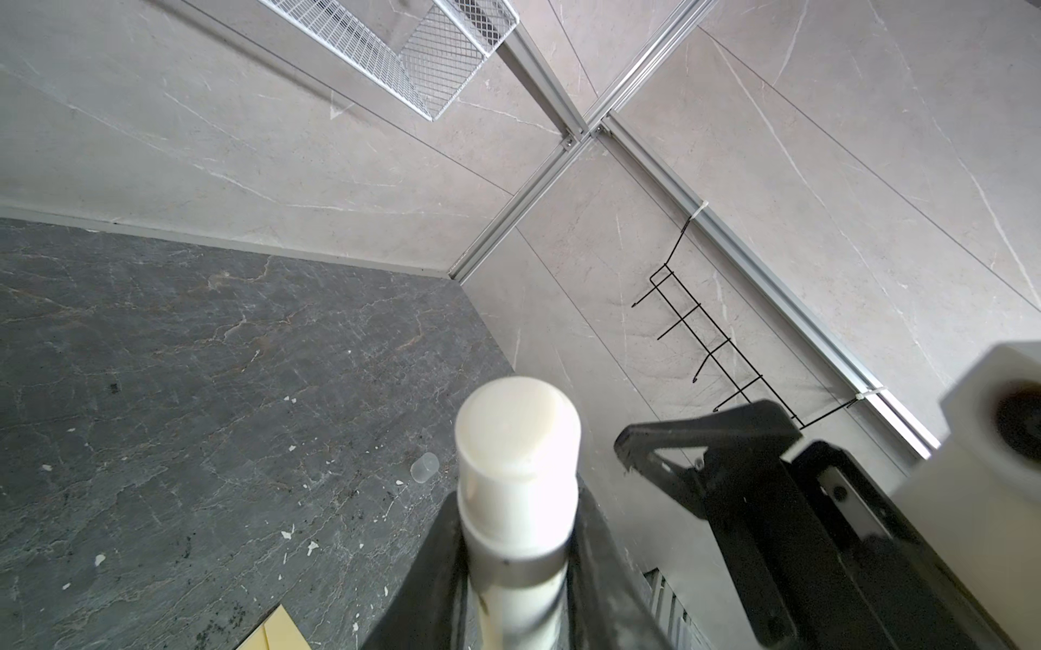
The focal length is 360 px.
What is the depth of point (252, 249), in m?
0.49
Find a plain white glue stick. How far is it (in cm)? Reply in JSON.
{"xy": [518, 429], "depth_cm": 6.3}
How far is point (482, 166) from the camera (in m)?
0.69
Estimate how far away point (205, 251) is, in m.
0.43
